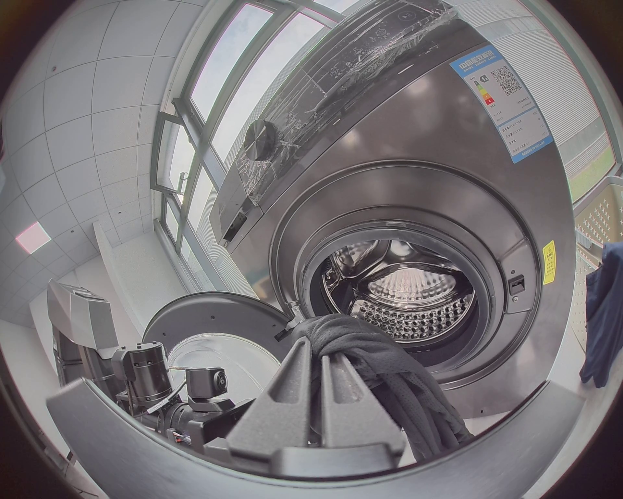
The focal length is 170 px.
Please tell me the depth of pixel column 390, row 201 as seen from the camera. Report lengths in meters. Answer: Pixel column 390, row 201 sits about 0.176 m away.
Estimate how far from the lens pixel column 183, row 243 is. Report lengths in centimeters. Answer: 282.1 cm from the camera.
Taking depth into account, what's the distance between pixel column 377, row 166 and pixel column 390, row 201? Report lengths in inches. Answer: 1.6 in
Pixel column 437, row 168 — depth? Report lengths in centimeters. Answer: 13.0 cm from the camera.
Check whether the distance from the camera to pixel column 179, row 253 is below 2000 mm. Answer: No
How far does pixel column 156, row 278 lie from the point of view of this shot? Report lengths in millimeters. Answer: I'd say 2576 mm.
